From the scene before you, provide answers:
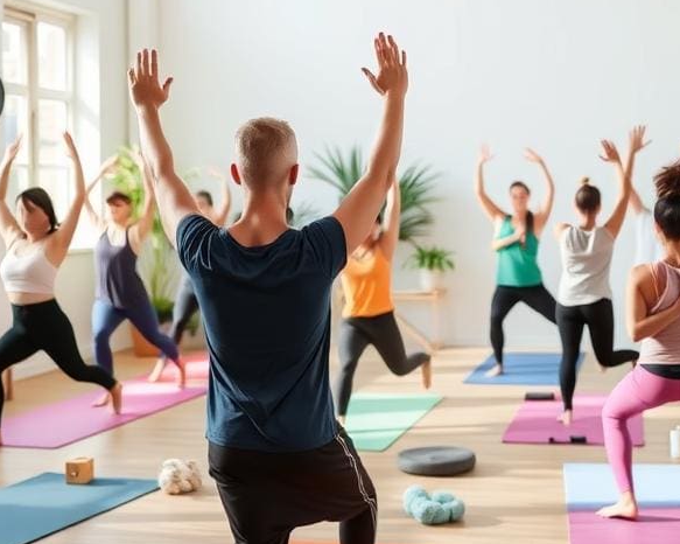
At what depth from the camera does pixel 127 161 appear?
852cm

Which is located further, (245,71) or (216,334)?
(245,71)

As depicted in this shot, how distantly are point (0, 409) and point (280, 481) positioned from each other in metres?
3.35

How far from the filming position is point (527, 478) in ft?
15.7

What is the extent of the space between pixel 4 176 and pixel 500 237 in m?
3.22

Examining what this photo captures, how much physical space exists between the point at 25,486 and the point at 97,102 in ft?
14.7

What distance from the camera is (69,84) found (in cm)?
867

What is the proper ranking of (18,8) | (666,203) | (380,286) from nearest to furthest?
(666,203)
(380,286)
(18,8)

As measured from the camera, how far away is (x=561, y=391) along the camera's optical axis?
19.9 feet

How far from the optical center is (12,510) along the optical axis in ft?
14.4

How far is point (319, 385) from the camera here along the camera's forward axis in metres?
2.69

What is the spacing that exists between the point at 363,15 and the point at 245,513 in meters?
6.79

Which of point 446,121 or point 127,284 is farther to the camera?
point 446,121

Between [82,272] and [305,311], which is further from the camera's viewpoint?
[82,272]

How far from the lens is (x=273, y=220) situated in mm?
2590

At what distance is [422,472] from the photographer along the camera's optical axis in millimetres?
4840

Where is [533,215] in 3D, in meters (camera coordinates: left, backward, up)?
(-1.21, -7.08, 0.35)

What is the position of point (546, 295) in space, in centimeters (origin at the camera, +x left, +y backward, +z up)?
(-131, -715, -15)

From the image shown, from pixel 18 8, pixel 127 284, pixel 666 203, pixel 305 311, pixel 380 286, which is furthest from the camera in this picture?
pixel 18 8

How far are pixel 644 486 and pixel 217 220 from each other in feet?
11.0

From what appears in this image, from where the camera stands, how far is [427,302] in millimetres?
8901

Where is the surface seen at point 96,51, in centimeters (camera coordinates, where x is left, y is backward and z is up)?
(184, -867, 166)

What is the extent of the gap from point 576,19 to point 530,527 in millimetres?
5384
